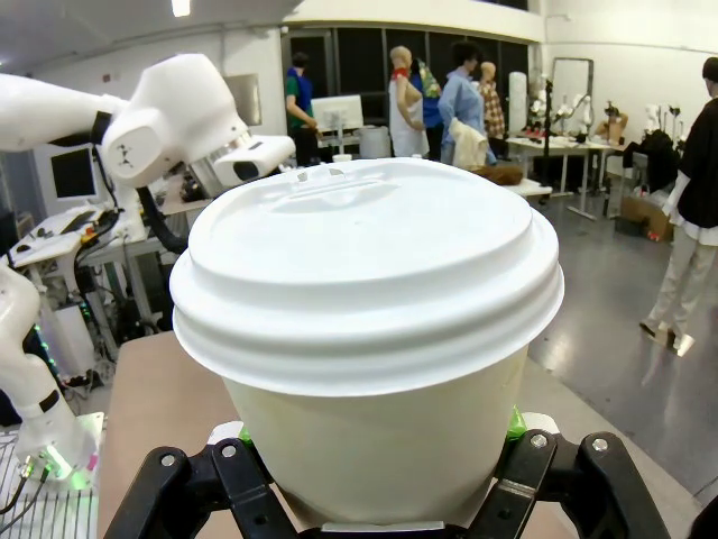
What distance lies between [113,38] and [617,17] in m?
7.46

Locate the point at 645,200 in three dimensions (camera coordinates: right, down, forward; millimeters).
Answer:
(3114, -854, 3616)

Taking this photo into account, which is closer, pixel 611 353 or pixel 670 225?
pixel 611 353

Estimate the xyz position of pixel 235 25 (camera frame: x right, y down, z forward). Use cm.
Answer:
(-183.6, -376.0, 505.4)

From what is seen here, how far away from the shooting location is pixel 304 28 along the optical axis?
17.634 feet

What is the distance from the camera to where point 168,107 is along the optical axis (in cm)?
38.5

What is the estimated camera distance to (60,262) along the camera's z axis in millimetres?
1879

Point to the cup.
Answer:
[365,282]

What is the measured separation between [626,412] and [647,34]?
5715mm

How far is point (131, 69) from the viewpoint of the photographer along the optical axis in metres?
4.72

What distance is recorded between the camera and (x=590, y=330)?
233.1 centimetres

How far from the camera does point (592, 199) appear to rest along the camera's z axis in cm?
477.0

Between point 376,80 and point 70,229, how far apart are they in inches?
206.04

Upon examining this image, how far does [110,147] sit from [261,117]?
6.02m

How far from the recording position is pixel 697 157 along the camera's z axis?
4.968ft

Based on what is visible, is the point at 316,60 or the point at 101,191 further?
the point at 316,60

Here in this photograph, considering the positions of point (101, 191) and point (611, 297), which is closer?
point (101, 191)

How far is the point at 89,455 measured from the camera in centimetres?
67.2
